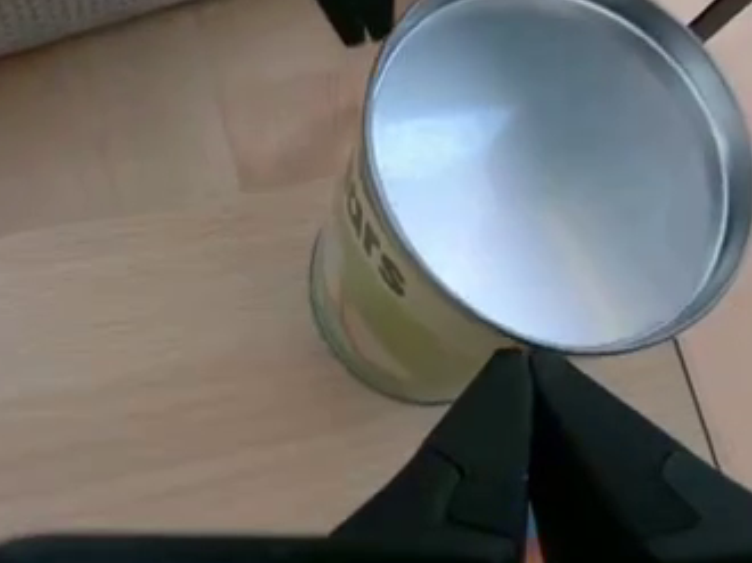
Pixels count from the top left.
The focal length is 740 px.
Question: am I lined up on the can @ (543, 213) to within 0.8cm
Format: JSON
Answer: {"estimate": false}

